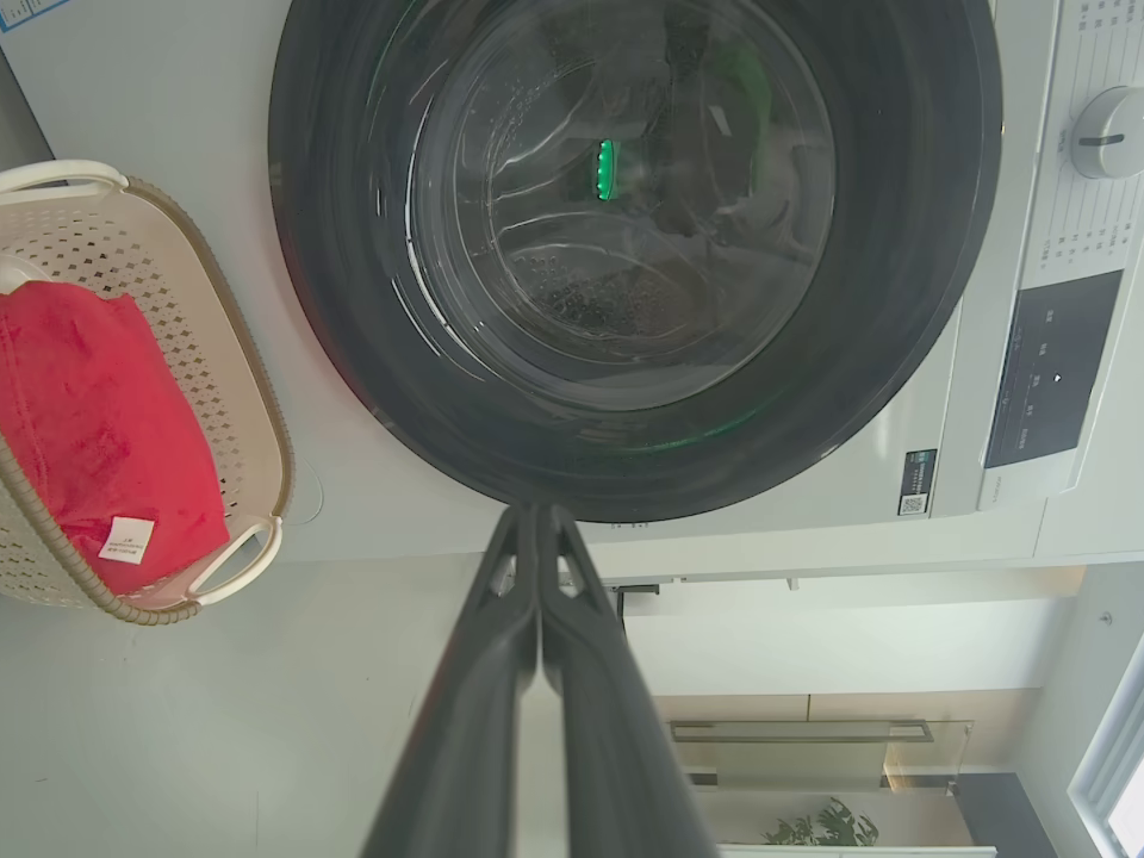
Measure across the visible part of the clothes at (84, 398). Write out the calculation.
True span ≈ 20.0 cm
Edge pixels: (26, 282), (174, 574)
Span in the image = √((174 − 26)² + (574 − 282)²) = 327 px
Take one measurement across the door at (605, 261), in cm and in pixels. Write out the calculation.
True span ≈ 46.0 cm
Edge pixels: (287, 261), (974, 261)
Span in the image = 974 − 287 = 687 px
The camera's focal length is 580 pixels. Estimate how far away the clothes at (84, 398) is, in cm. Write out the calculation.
Depth = focal length × true span / span in the image = 580 × 20.0 / 327 = 35.5 cm
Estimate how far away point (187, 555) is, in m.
0.399
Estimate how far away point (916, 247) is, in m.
0.353
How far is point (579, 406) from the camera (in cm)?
49.8
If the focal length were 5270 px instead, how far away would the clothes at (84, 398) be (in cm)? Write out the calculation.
Depth = focal length × true span / span in the image = 5270 × 20.0 / 327 = 322.3 cm
